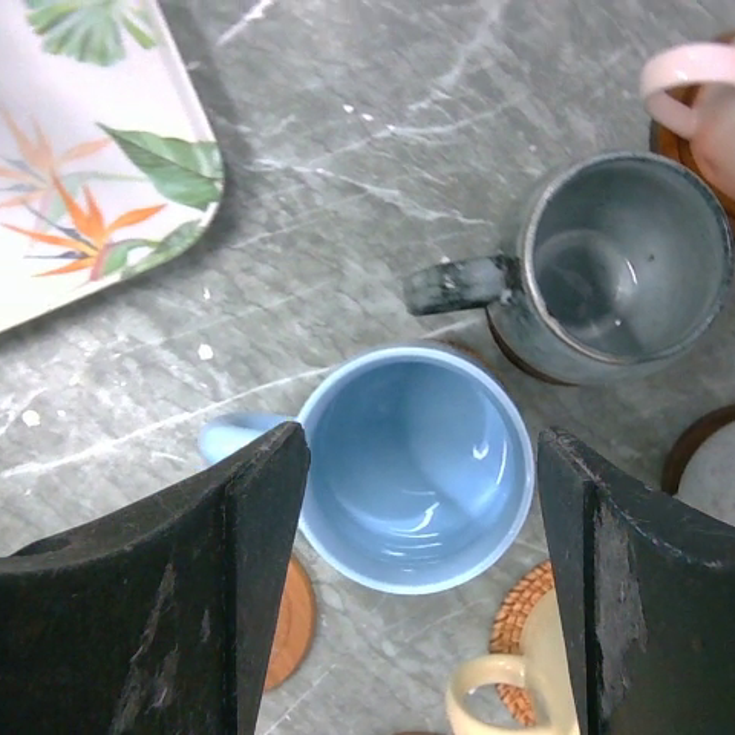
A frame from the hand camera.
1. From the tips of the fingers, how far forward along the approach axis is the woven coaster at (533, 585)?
It's 1.0 in.
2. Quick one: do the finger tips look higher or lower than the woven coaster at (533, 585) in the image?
In the image, the finger tips appear higher than the woven coaster at (533, 585).
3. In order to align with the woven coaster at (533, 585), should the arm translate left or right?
Right, no doubt.
